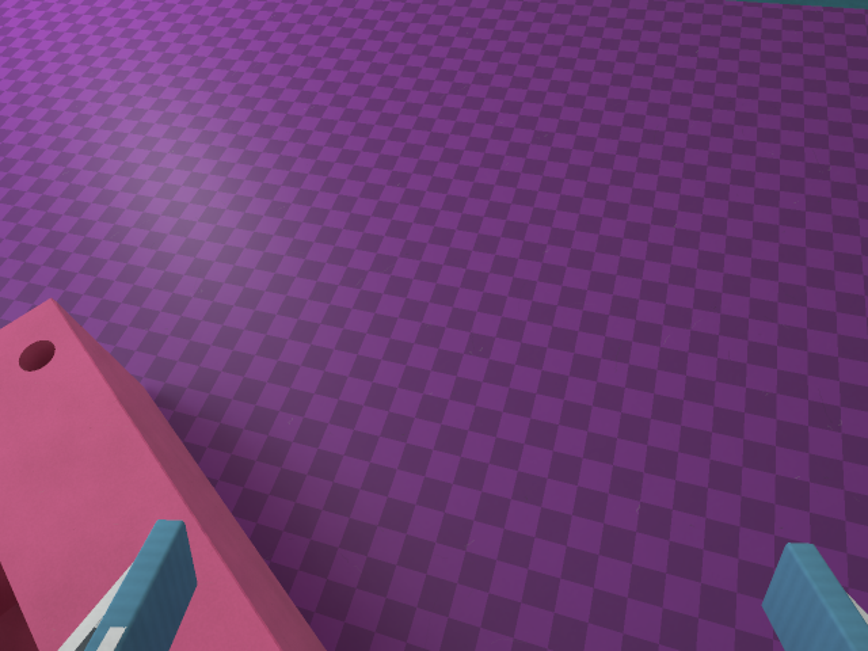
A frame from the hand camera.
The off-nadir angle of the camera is 34 degrees.
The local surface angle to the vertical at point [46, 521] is 90 degrees.
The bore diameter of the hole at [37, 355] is 14mm.
